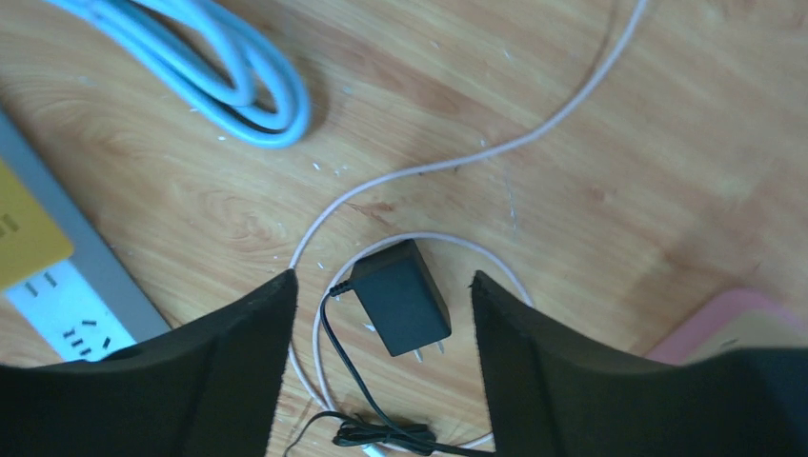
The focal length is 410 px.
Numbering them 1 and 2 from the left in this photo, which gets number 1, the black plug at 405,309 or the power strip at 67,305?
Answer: The power strip
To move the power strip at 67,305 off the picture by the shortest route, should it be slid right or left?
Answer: Left
